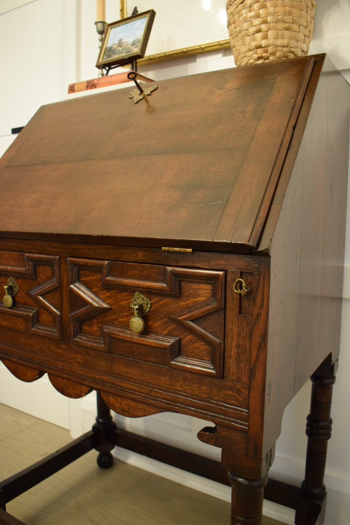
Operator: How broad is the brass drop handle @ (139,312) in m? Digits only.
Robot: 0.03
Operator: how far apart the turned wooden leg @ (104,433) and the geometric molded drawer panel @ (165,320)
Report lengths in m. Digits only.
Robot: 0.96
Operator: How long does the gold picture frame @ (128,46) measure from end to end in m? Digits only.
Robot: 0.21
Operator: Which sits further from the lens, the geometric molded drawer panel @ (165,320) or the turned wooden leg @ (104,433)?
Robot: turned wooden leg
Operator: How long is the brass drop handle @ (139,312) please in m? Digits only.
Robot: 0.08
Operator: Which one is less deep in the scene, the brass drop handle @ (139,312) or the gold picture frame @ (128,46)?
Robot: brass drop handle
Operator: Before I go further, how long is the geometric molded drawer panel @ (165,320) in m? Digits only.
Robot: 0.31
